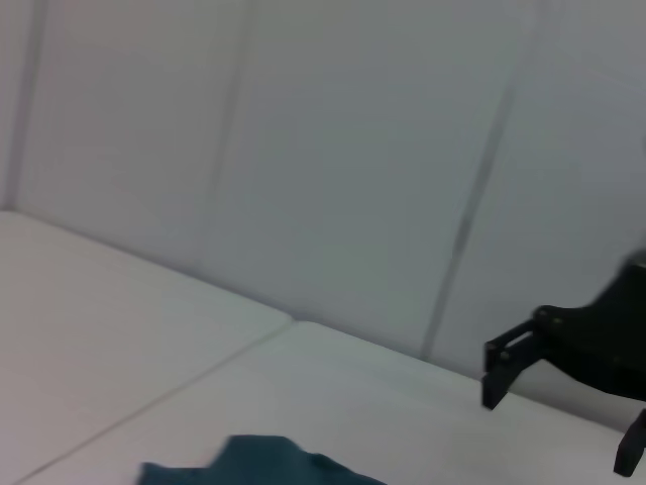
Of the surface at 578,178 and the shirt @ 267,460, the one sitting further away is the surface at 578,178.
The distance from the camera to the surface at 216,344 is 75.1 cm.
Measured from the camera, the surface at 460,141 is 79.6 cm away.
